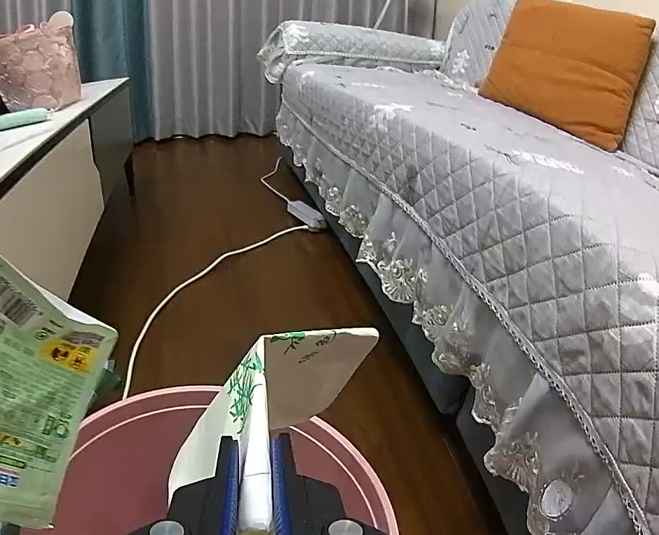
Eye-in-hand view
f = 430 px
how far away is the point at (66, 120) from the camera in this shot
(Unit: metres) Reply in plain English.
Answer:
Maybe 0.564 m.
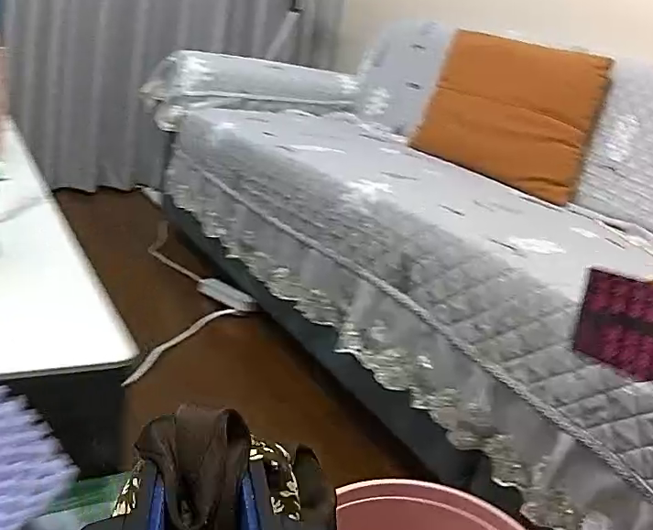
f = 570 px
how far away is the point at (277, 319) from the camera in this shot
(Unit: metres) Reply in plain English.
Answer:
Maybe 1.210 m.
